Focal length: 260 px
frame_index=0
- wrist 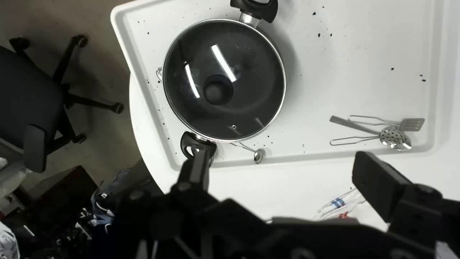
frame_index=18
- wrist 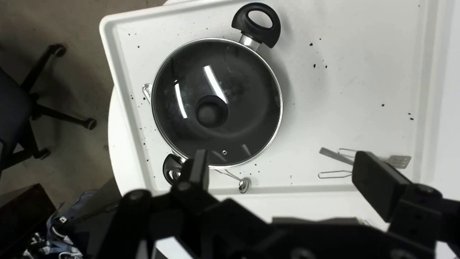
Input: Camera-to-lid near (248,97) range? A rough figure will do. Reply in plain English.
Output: Approximately 2 ft.
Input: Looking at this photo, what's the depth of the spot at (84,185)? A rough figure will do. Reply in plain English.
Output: Estimated at 6 ft.
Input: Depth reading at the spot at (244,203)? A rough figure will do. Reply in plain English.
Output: The camera is 2 ft from the spot at (244,203).
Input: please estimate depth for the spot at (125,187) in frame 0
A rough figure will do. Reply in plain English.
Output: Somewhere near 5 ft.
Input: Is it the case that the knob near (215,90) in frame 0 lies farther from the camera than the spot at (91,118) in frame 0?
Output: No.
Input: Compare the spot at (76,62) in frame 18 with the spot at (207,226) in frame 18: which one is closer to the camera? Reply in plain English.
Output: the spot at (207,226) in frame 18
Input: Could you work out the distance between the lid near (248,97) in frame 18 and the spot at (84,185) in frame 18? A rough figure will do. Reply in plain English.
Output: Roughly 5 ft.
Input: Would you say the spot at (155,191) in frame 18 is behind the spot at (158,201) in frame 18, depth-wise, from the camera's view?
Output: Yes.
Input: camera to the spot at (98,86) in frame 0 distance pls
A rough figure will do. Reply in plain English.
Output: 5 ft from the camera.
